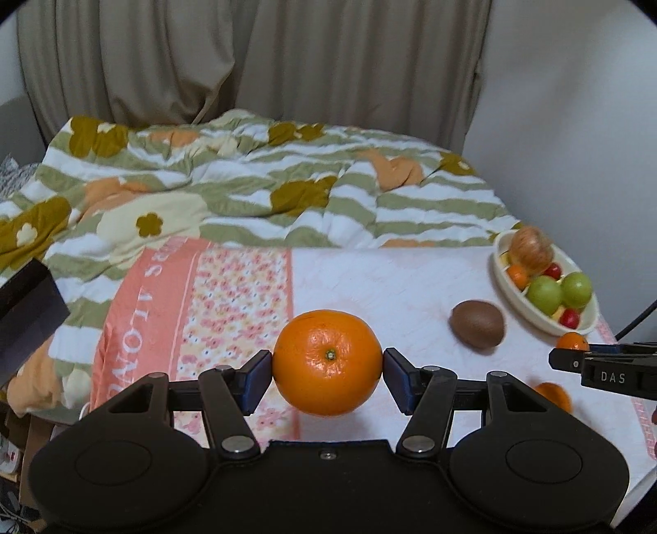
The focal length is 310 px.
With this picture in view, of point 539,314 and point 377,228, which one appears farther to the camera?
point 377,228

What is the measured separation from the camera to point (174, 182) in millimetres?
755

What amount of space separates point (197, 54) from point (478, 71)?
46.83 inches

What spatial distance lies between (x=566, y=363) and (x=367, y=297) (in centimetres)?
21.3

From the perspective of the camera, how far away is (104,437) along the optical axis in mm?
52

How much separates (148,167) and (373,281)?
791mm

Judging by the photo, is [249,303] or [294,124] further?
[294,124]

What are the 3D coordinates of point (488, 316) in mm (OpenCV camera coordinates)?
(164, 30, 284)

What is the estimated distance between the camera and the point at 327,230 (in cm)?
63.2

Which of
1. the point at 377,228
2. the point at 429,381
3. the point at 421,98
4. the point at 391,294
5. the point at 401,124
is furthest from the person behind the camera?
the point at 401,124

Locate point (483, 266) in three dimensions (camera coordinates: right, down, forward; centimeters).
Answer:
(21.8, -2.9, 39.4)

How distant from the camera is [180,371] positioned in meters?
0.24

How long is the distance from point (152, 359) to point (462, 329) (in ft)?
1.00

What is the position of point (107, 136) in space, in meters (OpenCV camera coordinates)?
(-0.706, -0.480, 0.701)

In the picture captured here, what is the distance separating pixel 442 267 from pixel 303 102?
1.19 metres

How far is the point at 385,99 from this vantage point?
123.1 cm

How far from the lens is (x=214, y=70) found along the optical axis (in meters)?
0.90

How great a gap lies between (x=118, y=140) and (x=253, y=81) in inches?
25.46

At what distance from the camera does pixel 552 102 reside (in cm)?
70.7

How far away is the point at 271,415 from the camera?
0.23m

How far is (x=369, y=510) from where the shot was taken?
0.141ft

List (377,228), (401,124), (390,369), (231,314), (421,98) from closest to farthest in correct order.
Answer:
1. (390,369)
2. (231,314)
3. (377,228)
4. (421,98)
5. (401,124)
